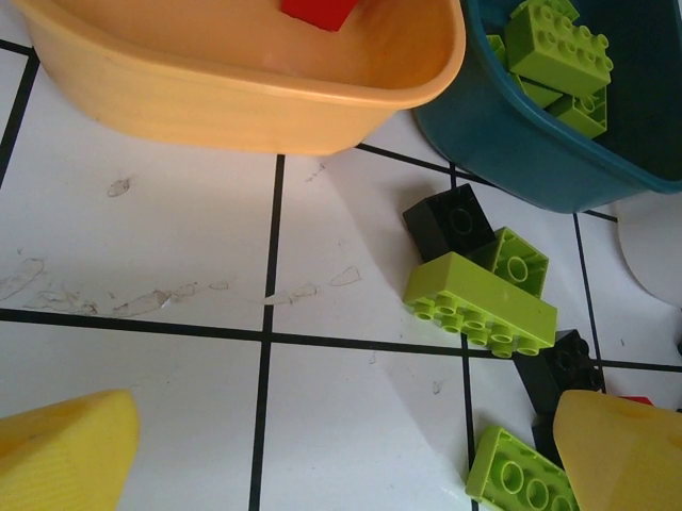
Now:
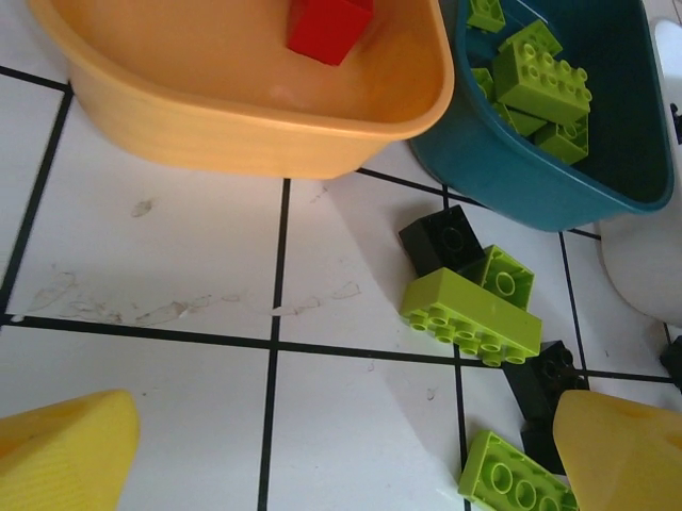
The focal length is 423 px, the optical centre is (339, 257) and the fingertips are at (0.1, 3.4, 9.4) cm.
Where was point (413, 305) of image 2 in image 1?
[419, 292]
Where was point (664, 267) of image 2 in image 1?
out of view
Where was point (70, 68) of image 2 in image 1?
[26, 24]
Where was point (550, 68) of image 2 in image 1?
[568, 34]
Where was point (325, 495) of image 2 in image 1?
[323, 498]
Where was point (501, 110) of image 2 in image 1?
[514, 80]
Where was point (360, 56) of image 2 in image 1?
[361, 21]
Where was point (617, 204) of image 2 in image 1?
[640, 181]
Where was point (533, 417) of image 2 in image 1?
[545, 410]
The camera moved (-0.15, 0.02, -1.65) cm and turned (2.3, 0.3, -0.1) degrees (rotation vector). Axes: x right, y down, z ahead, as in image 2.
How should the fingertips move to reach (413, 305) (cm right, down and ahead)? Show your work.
Same point in image 1: (419, 292)
Lens distortion: small
Without the rotation = (419, 292) rotated by (-2.3, -0.3, 0.1) degrees = (417, 309)
Disparity in x = 417 − 413 = 4 px, too small to triangulate
Depth by eye ≈ 20.6 cm
Right of the camera = (x − centre x) × depth / focal length = (413 − 339) × 20.6 / 423 = 3.6 cm
Down from the camera = (y − centre y) × depth / focal length = (305 − 257) × 20.6 / 423 = 2.3 cm
From the fingertips = (right, down, depth) − fingertips = (3.6, 2.3, 20.6) − (0.1, 3.4, 9.4) = (3.5, -1.1, 11.2) cm
Between the fingers? no
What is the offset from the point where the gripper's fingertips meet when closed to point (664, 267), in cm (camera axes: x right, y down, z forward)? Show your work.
Same point in image 1: out of view, so can't triangulate
Depth by eye ≈ 25.8 cm
Right of the camera ≈ 20.1 cm
Down from the camera ≈ 0.6 cm
From the fingertips = (right, down, depth) − fingertips = (20.1, 0.6, 25.8) − (0.1, 3.4, 9.4) = (20.0, -2.8, 16.4) cm
Between the fingers? no
